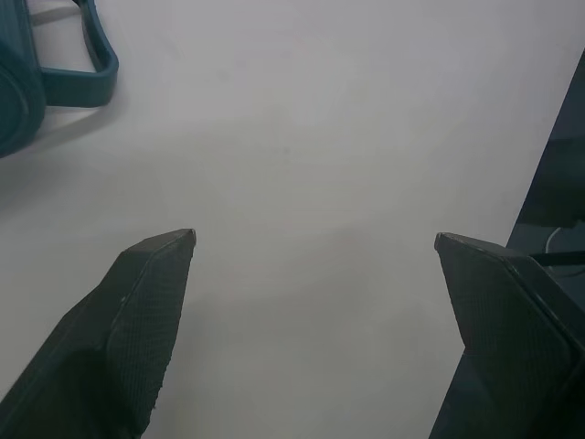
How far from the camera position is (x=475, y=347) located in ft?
0.25

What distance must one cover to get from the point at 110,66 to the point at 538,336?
5.65 inches

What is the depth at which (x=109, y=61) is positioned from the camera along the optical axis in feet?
0.42

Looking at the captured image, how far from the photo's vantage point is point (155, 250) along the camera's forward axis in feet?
0.25

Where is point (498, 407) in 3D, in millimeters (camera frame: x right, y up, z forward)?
(40, -36, 68)

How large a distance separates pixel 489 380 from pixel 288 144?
0.11 metres

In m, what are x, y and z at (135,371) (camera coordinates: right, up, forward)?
(-0.029, -0.028, 0.065)

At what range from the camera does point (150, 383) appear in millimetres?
71

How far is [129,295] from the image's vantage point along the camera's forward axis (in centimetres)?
6.3

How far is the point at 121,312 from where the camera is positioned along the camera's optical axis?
0.06 metres

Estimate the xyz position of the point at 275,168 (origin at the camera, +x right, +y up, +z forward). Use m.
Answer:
(-0.007, 0.021, 0.147)

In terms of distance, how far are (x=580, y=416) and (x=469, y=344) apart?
1.05 inches

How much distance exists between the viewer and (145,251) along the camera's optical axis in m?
0.08

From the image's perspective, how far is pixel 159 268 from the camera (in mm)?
75

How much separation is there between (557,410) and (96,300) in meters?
0.08

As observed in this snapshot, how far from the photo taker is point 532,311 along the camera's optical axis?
0.206 ft

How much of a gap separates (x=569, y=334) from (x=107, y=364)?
0.07 meters
